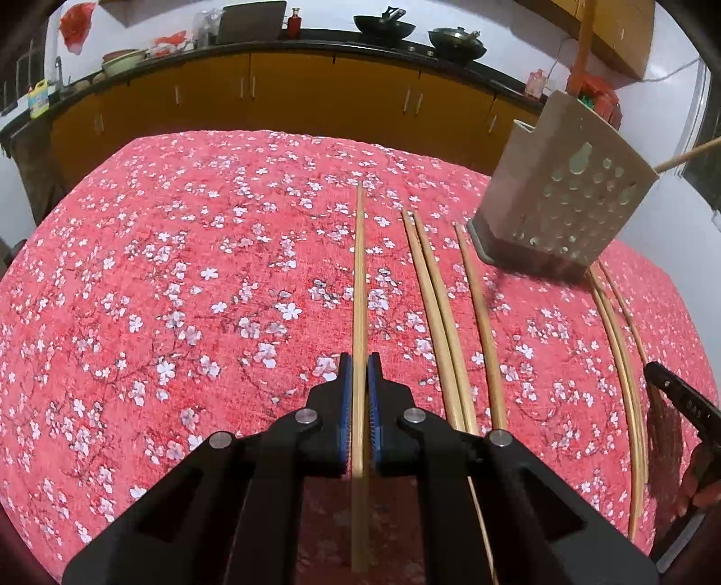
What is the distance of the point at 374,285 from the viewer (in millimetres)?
166

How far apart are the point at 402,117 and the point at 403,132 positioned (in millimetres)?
82

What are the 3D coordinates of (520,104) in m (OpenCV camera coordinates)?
(0.784, -0.920, 0.954)

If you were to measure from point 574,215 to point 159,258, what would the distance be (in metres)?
0.297

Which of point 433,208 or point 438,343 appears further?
point 433,208

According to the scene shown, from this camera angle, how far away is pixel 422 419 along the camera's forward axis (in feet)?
0.241

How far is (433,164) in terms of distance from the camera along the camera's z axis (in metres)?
0.302

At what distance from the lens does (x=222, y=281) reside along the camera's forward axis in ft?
0.484

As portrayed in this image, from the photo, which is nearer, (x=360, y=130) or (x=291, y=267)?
(x=291, y=267)

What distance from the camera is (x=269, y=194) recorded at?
210mm

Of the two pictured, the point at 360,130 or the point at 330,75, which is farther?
the point at 360,130

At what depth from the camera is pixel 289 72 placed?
904 mm

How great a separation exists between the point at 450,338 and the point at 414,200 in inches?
5.58

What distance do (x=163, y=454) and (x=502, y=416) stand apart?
164mm

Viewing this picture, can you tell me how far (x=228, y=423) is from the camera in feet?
0.332

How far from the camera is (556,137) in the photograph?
0.116 m

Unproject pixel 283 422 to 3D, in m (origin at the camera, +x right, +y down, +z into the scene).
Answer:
(-0.022, 0.037, 0.071)

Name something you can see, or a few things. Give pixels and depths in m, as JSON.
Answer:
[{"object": "perforated holder", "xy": [559, 189], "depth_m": 0.144}, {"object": "chopstick", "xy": [359, 288], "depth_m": 0.158}]
